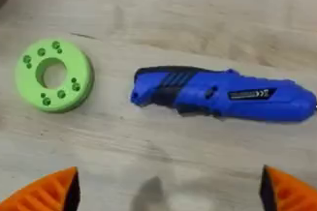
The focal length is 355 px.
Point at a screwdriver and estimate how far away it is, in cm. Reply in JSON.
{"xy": [224, 91], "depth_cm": 38.1}
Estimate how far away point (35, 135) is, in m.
0.43
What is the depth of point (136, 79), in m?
0.40
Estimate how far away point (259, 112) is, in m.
0.39
